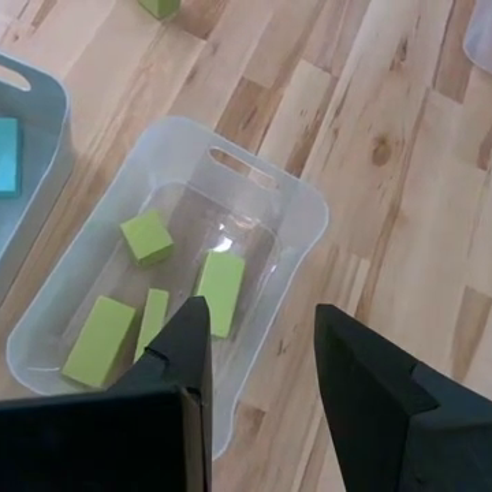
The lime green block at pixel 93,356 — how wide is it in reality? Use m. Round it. approximately 0.03 m
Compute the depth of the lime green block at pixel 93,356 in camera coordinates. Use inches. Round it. approximately 12 in
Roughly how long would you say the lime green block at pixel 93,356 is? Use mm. approximately 60 mm
